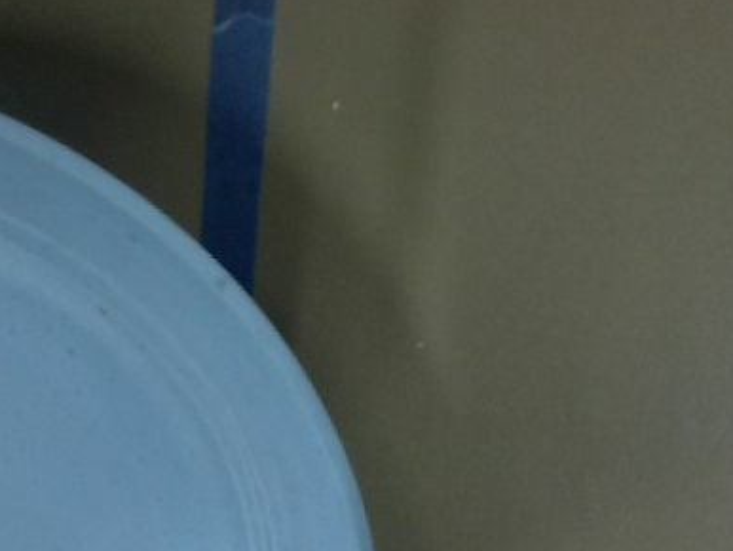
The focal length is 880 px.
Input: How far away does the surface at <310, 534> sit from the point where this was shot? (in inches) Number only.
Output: 6.2
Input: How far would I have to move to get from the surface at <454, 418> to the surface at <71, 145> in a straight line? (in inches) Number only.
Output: 3.3
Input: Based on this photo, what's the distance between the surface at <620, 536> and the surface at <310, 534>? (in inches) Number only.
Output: 2.4
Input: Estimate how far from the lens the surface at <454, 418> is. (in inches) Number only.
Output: 6.4
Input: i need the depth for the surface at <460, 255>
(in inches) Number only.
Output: 6.2
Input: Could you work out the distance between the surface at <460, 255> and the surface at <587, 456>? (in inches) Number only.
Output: 1.8
